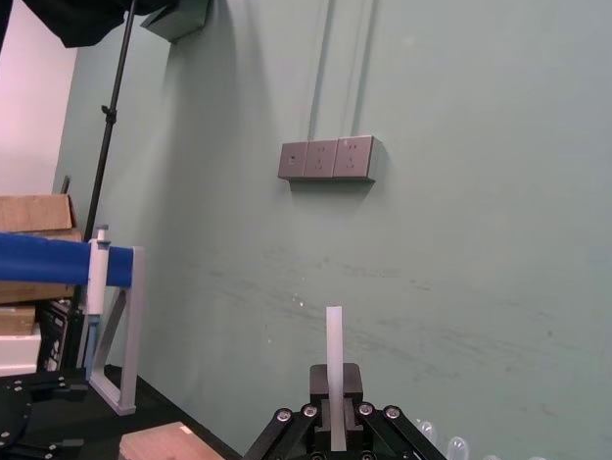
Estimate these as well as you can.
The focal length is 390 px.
Operator: please estimate depth for point (537, 414)
Answer in m.
Robot: Its depth is about 0.559 m.
Operator: please estimate depth for point (233, 163)
Answer in m.
Robot: Its depth is about 1.145 m.
Operator: please estimate depth for point (227, 208)
Answer in m.
Robot: Its depth is about 1.134 m.
Operator: please estimate depth for point (526, 265)
Answer in m.
Robot: Its depth is about 0.597 m.
Operator: please estimate depth for point (583, 330)
Answer in m.
Robot: Its depth is about 0.536 m.
